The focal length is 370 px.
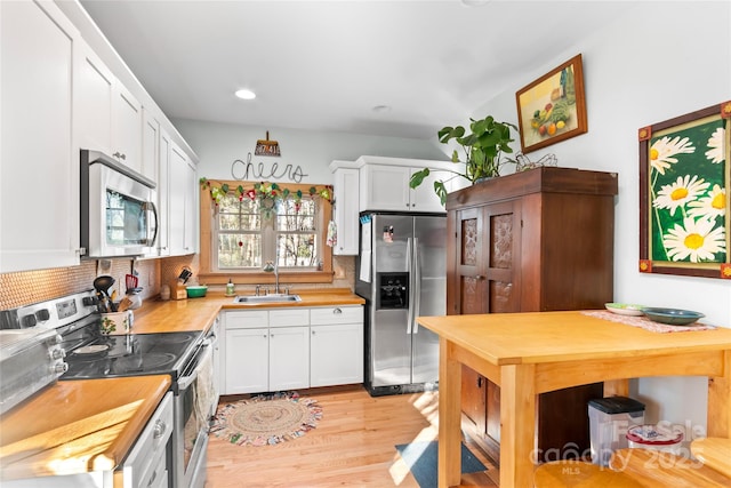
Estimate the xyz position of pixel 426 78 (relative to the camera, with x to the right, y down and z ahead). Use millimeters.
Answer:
(455, -1233, 2770)

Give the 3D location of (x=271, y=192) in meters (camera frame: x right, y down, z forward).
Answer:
(-0.99, -0.54, 3.91)

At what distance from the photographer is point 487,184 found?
2428 mm

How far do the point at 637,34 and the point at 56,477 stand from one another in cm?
300

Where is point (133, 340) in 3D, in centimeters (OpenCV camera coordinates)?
(-123, 51, 197)

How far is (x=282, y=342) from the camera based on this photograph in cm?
341

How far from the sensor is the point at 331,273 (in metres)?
4.11

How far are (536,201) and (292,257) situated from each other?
2718 millimetres

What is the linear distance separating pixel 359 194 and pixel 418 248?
33.3 inches

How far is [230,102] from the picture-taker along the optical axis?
10.6 feet

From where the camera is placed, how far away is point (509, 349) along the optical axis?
1244mm

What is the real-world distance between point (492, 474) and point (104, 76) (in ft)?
9.45

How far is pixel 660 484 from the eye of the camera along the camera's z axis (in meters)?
1.31

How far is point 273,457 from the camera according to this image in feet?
8.18

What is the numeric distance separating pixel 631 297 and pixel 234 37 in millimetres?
2701

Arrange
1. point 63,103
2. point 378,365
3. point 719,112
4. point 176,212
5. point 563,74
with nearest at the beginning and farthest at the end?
point 63,103 < point 719,112 < point 563,74 < point 176,212 < point 378,365

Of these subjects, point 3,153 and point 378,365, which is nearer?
point 3,153

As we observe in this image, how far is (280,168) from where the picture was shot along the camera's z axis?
399 centimetres

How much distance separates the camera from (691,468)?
1.40 m

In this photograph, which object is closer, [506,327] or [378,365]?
[506,327]

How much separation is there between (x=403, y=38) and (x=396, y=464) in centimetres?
268

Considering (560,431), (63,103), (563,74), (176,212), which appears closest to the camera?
(63,103)

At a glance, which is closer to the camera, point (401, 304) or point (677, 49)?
point (677, 49)
